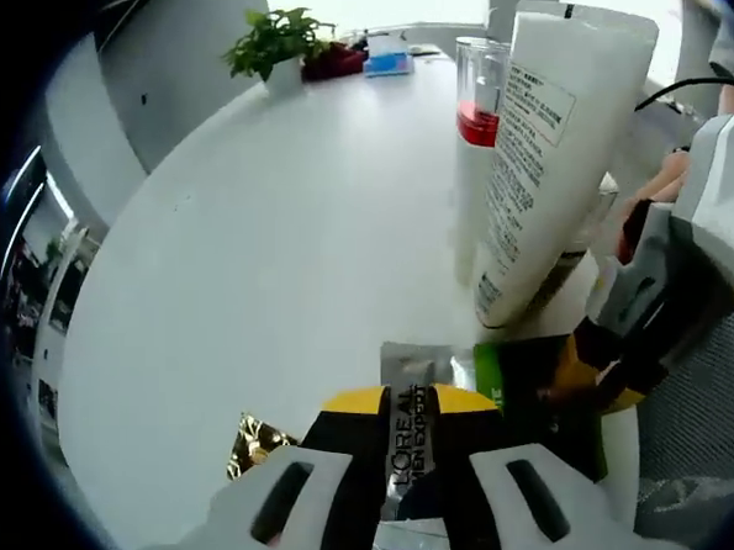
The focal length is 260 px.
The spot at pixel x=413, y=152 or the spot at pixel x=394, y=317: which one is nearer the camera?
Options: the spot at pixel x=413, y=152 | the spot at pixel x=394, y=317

the spot at pixel x=394, y=317

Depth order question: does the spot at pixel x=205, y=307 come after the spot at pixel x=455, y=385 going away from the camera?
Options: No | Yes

Yes

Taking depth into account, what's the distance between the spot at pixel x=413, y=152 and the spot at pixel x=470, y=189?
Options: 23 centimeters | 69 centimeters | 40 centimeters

23 centimeters

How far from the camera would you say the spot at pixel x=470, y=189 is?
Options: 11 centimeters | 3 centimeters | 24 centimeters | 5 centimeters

11 centimeters

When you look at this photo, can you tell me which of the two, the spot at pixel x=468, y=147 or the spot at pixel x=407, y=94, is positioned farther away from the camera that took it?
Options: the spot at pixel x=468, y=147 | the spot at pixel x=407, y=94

the spot at pixel x=407, y=94

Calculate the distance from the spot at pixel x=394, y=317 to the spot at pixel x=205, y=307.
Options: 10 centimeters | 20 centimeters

20 centimeters

